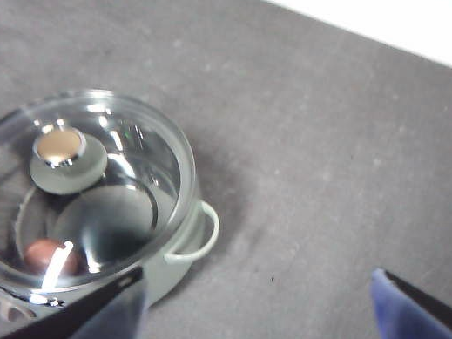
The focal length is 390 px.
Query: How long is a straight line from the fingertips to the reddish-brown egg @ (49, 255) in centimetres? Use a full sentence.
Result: The Euclidean distance from the gripper fingertips to the reddish-brown egg @ (49, 255) is 36.3 cm.
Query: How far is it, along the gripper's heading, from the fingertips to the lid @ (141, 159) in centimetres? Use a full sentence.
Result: Measured along the approach axis, the fingertips are short of the lid @ (141, 159) by 37.3 cm.
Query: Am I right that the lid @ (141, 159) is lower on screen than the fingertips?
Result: No.
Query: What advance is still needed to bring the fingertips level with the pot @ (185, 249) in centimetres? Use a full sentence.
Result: Depth-wise, along the approach, the pot @ (185, 249) lies in front of the fingers by 24.5 cm.
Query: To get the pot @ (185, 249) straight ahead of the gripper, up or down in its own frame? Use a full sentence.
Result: To aim directly at the pot @ (185, 249), the end effector must shift, in its own frame, down.
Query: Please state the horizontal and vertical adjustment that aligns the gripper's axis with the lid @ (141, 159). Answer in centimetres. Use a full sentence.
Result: To center the lid @ (141, 159) on the tool axis, the gripper moves 15.1 cm left and 6.1 cm down.
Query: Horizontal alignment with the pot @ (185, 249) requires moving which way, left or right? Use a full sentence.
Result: Horizontally, the pot @ (185, 249) is offset from the gripper to the left.
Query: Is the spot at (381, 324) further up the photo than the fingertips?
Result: No.
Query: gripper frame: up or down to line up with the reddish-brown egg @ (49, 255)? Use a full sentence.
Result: In the gripper frame, pointing straight at the reddish-brown egg @ (49, 255) requires the gripper to move down.
